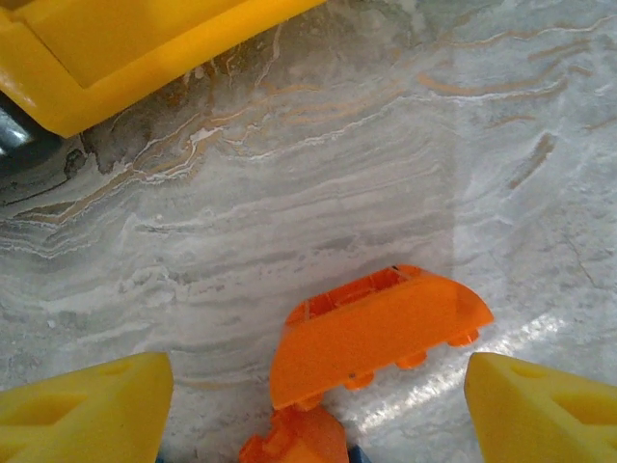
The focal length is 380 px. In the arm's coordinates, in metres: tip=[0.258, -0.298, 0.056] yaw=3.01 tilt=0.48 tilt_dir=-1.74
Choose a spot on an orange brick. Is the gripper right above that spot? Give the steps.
Orange brick: pixel (376, 333)
Where the gripper would land: (318, 365)
Offset right in the image ≈ 0.016 m
Offset up in the image ≈ 0.008 m
Image right, in the arm's axes = (cos(yaw), sin(yaw)) = (cos(3.01), sin(3.01)) = (-0.991, 0.131)
Image up, in the arm's axes = (-sin(yaw), cos(yaw)) = (-0.131, -0.991)
Move = offset right · image right + offset up · image up = 0.016 · (-0.991, 0.131) + 0.008 · (-0.131, -0.991) = (-0.017, -0.006) m
New position = tip + move = (0.258, -0.298) + (-0.017, -0.006) = (0.241, -0.304) m
Distance to move = √((-0.017)² + (-0.006)²) = 0.018 m
Lined up (within 0.02 m)? 0.018 < 0.02, so yes
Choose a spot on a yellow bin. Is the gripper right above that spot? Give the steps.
Yellow bin: pixel (145, 48)
Where the gripper would land: (318, 365)
Offset right in the image ≈ -0.044 m
Offset up in the image ≈ 0.081 m
Image right, in the arm's axes = (cos(yaw), sin(yaw)) = (cos(3.01), sin(3.01)) = (-0.991, 0.131)
Image up, in the arm's axes = (-sin(yaw), cos(yaw)) = (-0.131, -0.991)
Move = offset right · image right + offset up · image up = -0.044 · (-0.991, 0.131) + 0.081 · (-0.131, -0.991) = (0.033, -0.086) m
New position = tip + move = (0.258, -0.298) + (0.033, -0.086) = (0.291, -0.384) m
Distance to move = √(0.033² + (-0.086)²) = 0.092 m
Lined up (within 0.02 m)? 0.092 ≥ 0.02, so no
